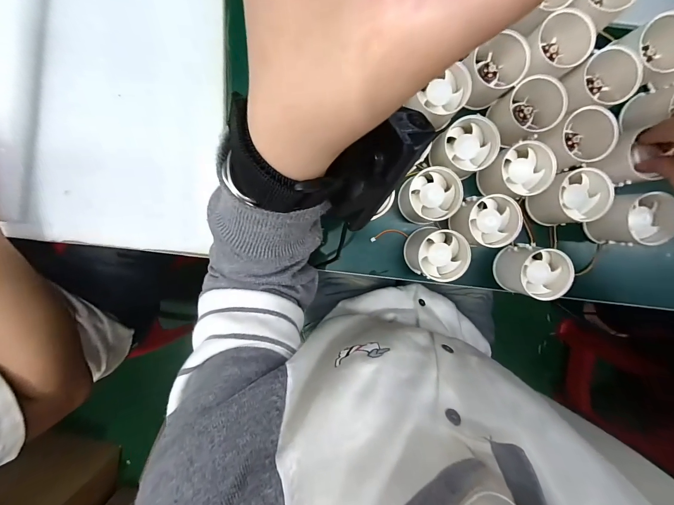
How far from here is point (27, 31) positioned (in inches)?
11.98

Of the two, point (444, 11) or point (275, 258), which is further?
point (275, 258)

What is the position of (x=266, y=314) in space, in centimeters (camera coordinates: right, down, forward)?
(-5.6, 5.0, 23.8)

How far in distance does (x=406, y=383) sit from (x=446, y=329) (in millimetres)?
232

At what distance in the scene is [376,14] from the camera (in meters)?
0.079

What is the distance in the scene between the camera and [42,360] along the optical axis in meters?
0.340

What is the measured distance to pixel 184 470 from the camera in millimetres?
164

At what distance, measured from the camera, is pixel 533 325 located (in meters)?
1.122

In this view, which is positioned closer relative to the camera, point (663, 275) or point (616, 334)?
point (663, 275)

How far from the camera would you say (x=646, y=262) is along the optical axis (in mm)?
451

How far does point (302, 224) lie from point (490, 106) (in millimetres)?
257

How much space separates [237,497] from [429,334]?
0.791 ft

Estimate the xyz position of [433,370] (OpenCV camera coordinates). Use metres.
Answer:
(0.088, 0.107, 0.273)

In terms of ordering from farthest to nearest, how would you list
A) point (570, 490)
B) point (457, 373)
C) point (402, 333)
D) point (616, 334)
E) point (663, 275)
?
point (616, 334)
point (663, 275)
point (402, 333)
point (457, 373)
point (570, 490)

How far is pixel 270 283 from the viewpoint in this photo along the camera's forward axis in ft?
0.834

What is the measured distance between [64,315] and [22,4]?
331 mm

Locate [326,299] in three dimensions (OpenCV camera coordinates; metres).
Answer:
(-0.019, 0.086, 0.542)

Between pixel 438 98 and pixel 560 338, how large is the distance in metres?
1.105

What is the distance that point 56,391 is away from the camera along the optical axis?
13.92 inches

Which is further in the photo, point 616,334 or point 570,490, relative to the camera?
point 616,334

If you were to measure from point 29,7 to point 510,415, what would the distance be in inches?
23.13

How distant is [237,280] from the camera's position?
0.247 m

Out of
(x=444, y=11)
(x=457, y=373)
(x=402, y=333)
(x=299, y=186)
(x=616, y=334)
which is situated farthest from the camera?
(x=616, y=334)
